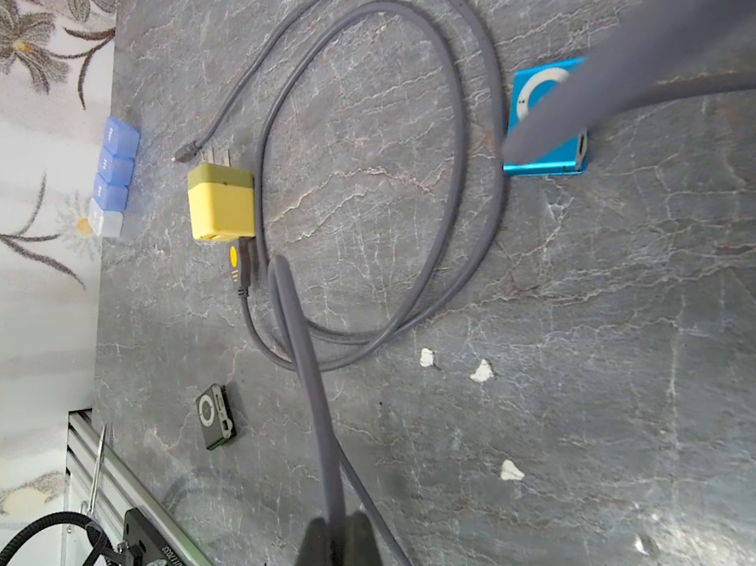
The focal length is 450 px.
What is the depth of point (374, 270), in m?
0.251
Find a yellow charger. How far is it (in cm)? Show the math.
Location: (223, 222)
Edges: (220, 165), (222, 241)
Size in the image = √((222 − 220)² + (241 − 165)²) = 76 px
Real size ≈ 5.0 cm
Distance = focal length × real size ÷ size in the image = 450 × 5.0 ÷ 76 = 29.6 cm
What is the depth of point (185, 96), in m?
0.404
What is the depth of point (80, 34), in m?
0.557
